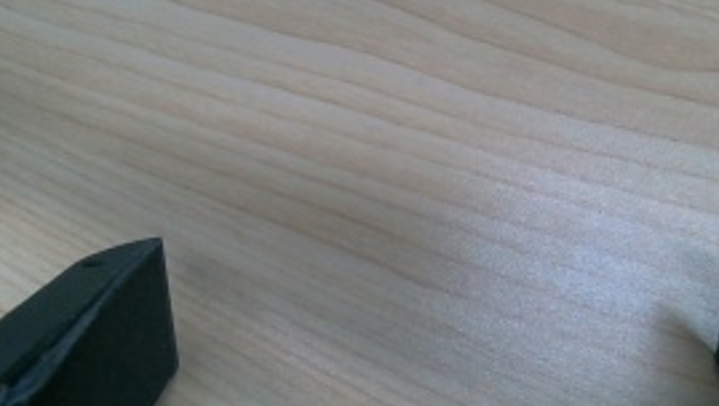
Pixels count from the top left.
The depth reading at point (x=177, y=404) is 8 cm.
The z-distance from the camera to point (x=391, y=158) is 10 cm.
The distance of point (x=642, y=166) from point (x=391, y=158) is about 4 cm.
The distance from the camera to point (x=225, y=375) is 8 cm.
